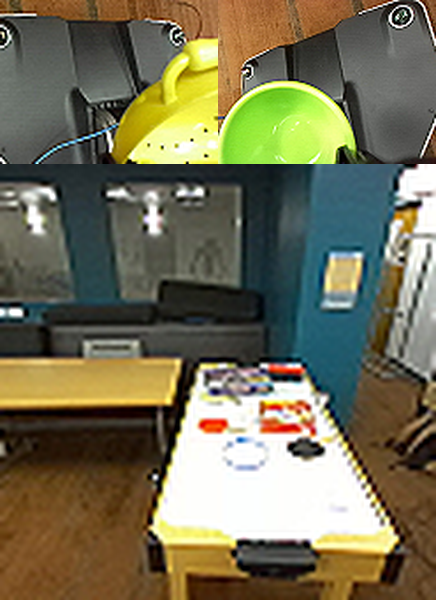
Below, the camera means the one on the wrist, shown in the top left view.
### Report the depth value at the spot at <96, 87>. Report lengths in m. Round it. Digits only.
0.55

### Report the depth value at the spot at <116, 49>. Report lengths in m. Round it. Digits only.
0.62

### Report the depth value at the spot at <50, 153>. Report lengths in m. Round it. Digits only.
0.42

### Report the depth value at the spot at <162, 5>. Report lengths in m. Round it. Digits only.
1.12

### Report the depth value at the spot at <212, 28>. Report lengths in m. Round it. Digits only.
1.32

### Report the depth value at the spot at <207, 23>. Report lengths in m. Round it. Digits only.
1.30

